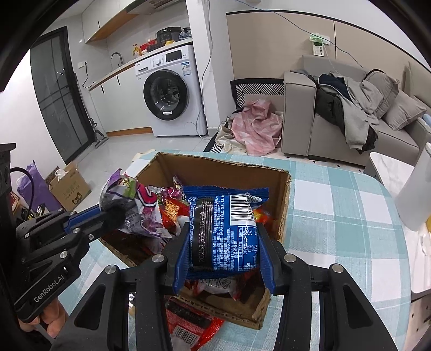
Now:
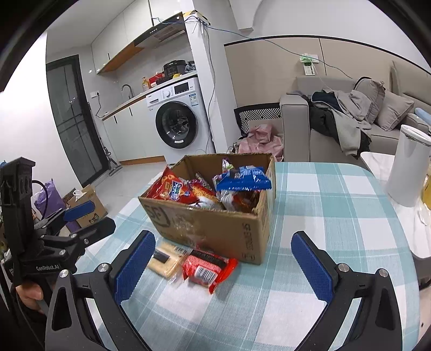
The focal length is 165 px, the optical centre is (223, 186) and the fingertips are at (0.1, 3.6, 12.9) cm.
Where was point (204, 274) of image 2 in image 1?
[184, 335]
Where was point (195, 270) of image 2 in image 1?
[173, 330]
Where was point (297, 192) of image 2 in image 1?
[306, 212]
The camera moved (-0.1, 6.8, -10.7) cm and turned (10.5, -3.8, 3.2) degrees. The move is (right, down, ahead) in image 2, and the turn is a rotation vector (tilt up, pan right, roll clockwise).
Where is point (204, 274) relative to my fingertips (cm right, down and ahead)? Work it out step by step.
Match in image 1: (184, 335)
Lens distortion: too large to triangulate
Depth by eye ≈ 19.8 cm
Right of the camera ≈ -2.5 cm
Down from the camera ≈ 11.7 cm
From the fingertips = (right, down, depth) - fingertips = (-2.5, 11.7, 19.8) - (0.1, 3.6, 12.9) = (-2.6, 8.1, 6.9) cm
Between the fingers? no
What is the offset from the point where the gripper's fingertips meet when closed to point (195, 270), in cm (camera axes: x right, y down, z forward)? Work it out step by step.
Match in image 1: (173, 330)
Lens distortion: too large to triangulate
Depth by eye ≈ 20.4 cm
Right of the camera ≈ -3.7 cm
Down from the camera ≈ 11.5 cm
From the fingertips = (right, down, depth) - fingertips = (-3.7, 11.5, 20.4) - (0.1, 3.6, 12.9) = (-3.8, 7.9, 7.5) cm
Between the fingers? no
